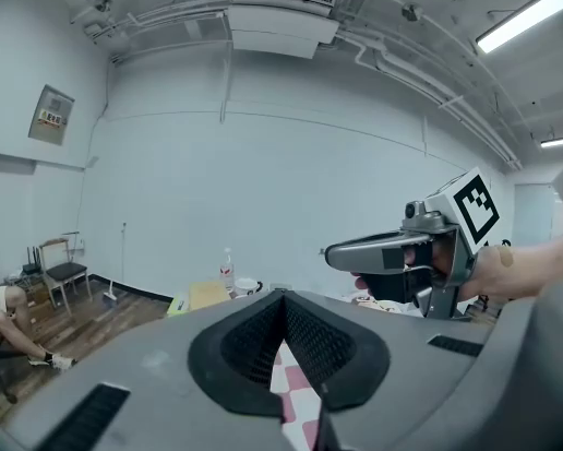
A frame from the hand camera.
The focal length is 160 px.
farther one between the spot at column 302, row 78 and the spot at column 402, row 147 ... The spot at column 402, row 147
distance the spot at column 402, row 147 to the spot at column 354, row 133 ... 0.71 m
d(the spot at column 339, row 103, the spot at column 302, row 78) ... 0.51 m
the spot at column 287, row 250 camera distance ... 1.65 m
